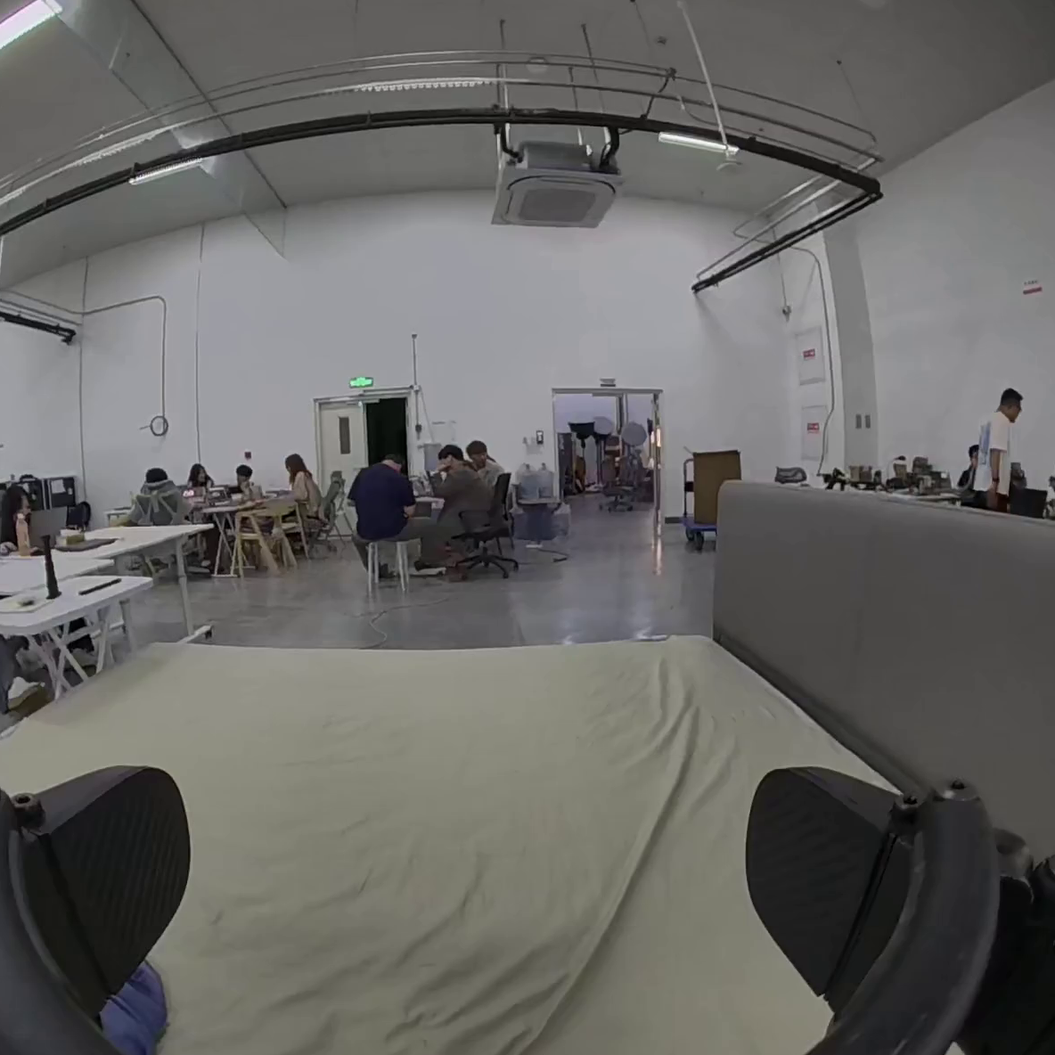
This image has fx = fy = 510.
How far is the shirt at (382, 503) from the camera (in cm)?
425.0
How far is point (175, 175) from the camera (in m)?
5.156
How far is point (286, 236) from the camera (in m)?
6.848
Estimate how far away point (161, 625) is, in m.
3.372
